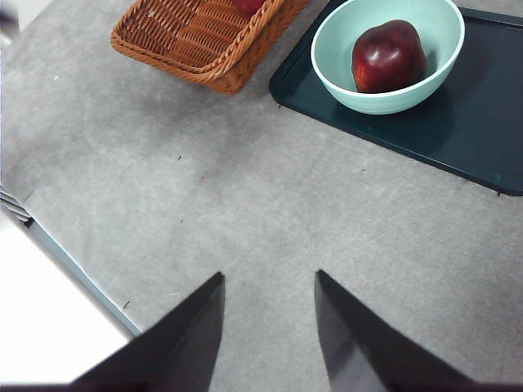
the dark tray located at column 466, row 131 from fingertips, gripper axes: 16cm right; 1cm up; 20cm forward.
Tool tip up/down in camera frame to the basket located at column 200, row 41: Up.
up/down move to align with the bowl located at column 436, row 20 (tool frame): 10cm up.
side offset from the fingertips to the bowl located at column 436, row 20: 14cm right.
